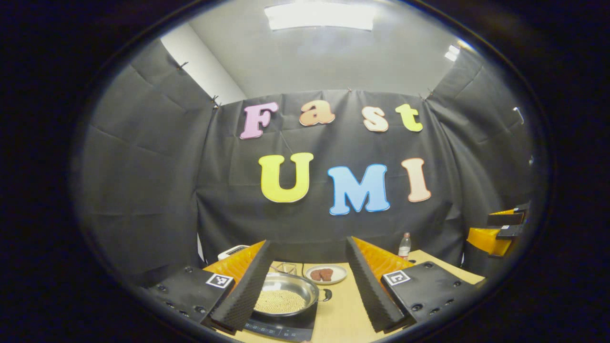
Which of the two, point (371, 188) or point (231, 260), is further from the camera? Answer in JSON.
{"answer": "point (371, 188)"}
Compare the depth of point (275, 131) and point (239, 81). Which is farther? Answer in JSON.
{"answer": "point (239, 81)"}
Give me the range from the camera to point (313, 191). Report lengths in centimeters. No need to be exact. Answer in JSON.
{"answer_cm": 99}
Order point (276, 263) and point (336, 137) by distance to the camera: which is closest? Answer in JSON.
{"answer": "point (276, 263)"}
